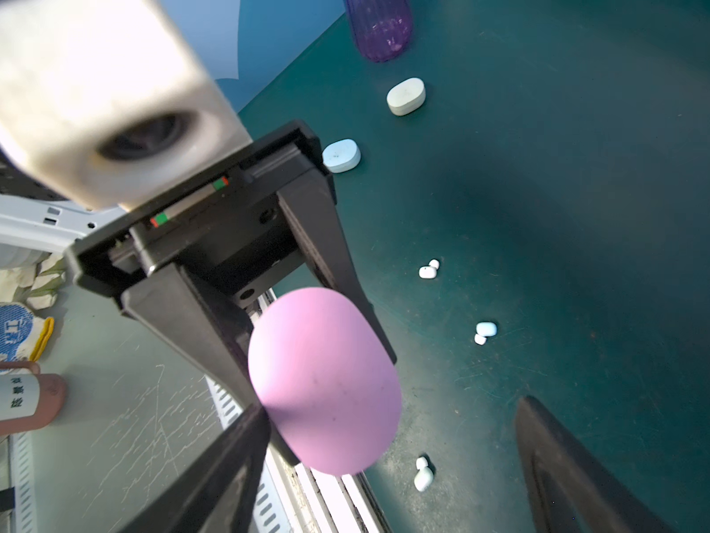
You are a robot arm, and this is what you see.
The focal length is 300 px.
### find the forward offset of the pale blue case seen at (341, 155) from the fingertips along the tool axis
Answer in mm. Leave out the unit.
412

### How far is the pale blue case seen at (341, 155) laterally from where the fingertips are? Answer in mm. Leave out the unit. Positive means right.
-70

